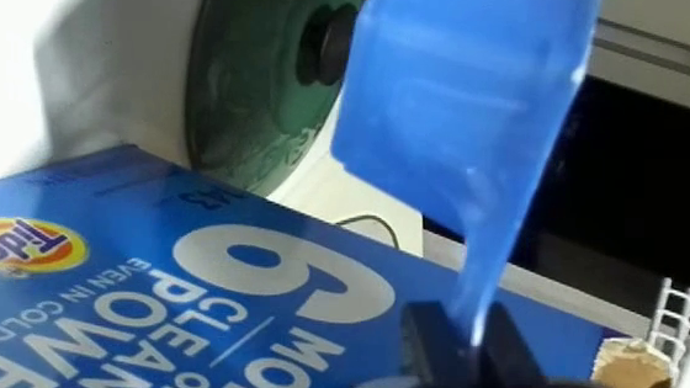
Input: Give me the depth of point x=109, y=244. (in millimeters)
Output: Roughly 323 millimeters
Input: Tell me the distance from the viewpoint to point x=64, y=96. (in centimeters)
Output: Roughly 38.4 centimeters
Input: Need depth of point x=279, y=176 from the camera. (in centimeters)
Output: Roughly 62.3 centimeters
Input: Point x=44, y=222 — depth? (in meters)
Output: Roughly 0.329 meters
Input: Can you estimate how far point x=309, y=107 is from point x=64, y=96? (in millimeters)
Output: Roughly 258 millimeters
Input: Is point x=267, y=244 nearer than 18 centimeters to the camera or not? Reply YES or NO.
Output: NO
